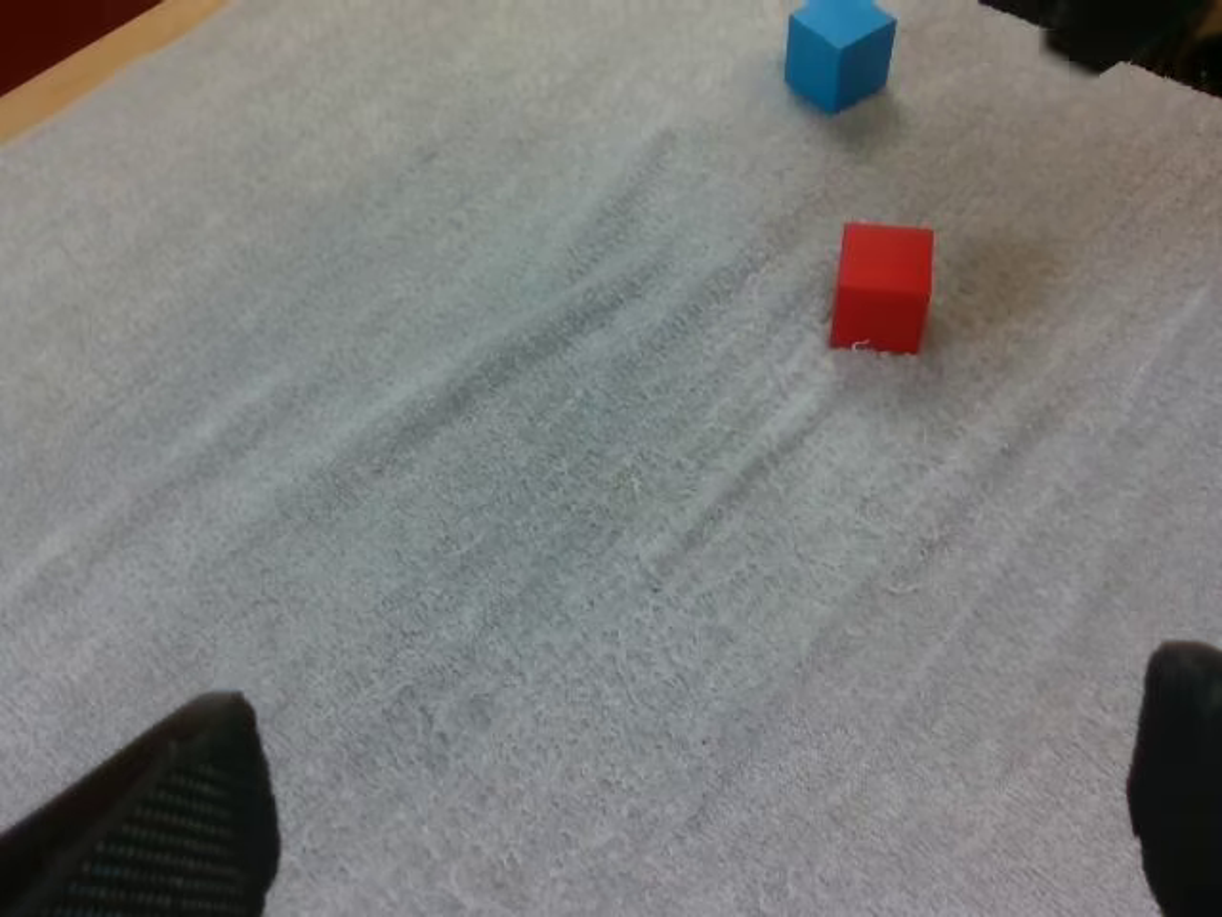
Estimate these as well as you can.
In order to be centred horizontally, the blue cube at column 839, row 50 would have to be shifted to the left.
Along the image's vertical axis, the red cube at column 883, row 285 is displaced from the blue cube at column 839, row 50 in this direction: down.
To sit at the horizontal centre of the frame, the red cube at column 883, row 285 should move left.
